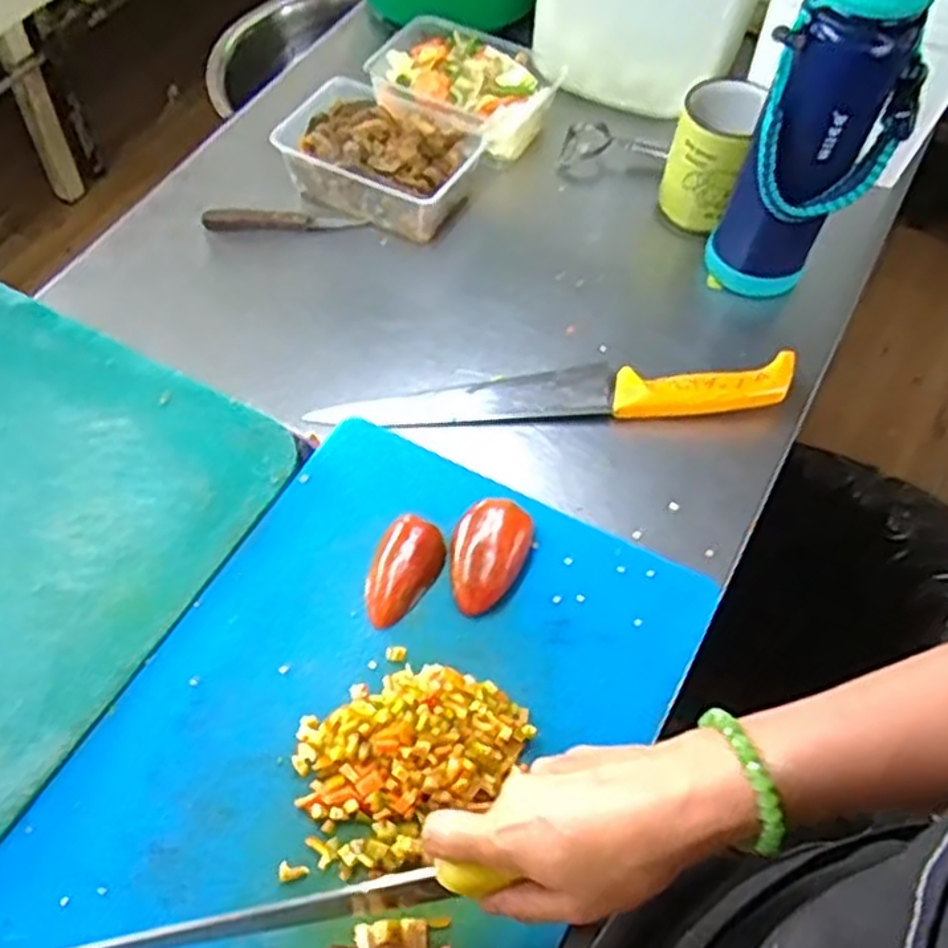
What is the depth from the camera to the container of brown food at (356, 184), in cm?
77.9
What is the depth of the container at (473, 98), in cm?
83.4
